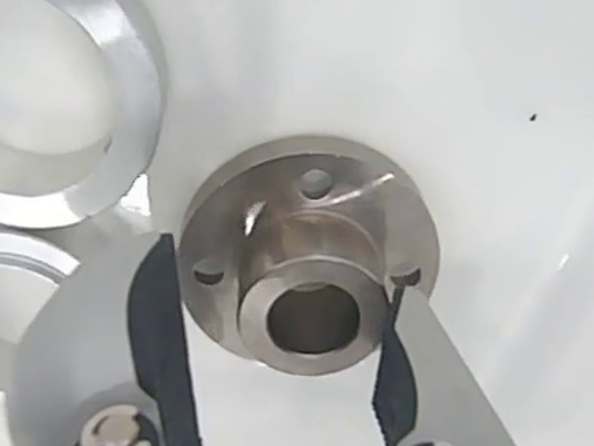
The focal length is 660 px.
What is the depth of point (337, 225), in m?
0.127
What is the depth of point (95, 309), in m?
0.102
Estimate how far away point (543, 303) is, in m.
0.156
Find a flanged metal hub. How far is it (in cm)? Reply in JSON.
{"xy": [297, 260], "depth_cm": 12.2}
